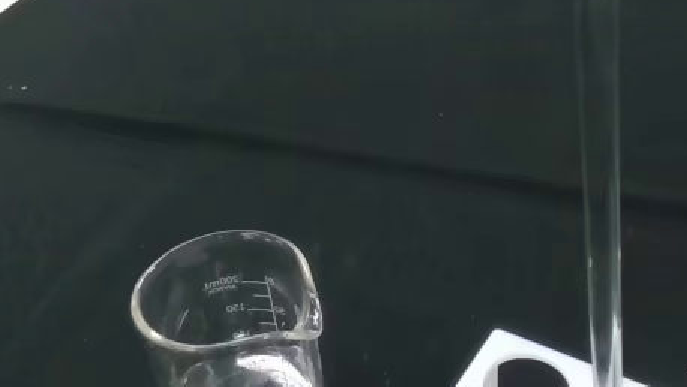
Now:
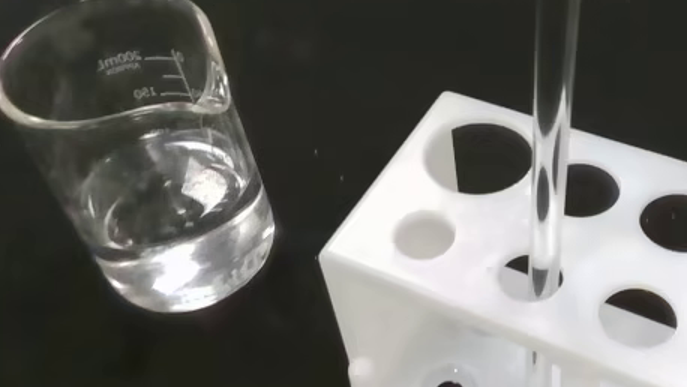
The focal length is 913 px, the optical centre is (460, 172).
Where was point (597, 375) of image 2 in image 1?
out of view
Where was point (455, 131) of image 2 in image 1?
[503, 362]
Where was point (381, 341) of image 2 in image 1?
out of view
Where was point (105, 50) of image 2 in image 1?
[212, 274]
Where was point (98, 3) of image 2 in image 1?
[219, 240]
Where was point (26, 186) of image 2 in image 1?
[111, 377]
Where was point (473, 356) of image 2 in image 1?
out of view
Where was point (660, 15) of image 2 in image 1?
[658, 247]
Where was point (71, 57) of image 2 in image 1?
[185, 280]
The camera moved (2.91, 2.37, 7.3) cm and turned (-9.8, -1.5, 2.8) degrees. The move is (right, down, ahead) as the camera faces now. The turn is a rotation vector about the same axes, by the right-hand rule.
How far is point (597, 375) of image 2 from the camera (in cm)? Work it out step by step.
Same point in image 1: out of view, so can't triangulate
Depth by eye ≈ 21.5 cm
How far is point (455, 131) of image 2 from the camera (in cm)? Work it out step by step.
Same point in image 1: (503, 362)
Lens distortion: small
Without the rotation = (503, 362) rotated by (9.8, 1.5, -2.8) degrees = (531, 201)
Shift in x = 531 − 455 = 76 px
Pixels from centre = 531 − 460 = 71 px
Depth = (focal length × move right − pixels from centre × move ahead) ÷ shift = (913 × 2.91 − 71 × 7.3) ÷ 76 = (2656.83 − 518.3) ÷ 76 = 2138.53 ÷ 76 = 28.1 cm
